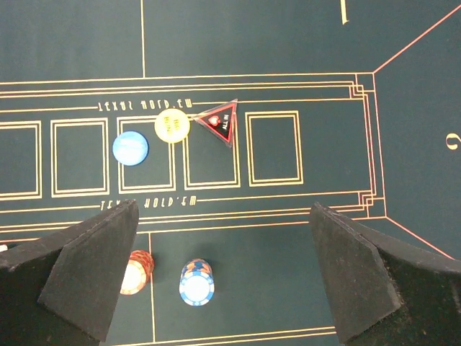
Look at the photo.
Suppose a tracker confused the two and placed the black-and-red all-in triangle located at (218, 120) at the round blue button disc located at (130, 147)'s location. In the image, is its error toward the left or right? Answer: left
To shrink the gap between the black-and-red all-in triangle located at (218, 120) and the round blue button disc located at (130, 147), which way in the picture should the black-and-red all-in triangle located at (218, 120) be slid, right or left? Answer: left
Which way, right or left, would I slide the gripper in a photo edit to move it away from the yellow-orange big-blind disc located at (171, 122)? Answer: right
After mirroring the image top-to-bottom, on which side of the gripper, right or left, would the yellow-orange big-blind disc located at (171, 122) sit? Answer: left
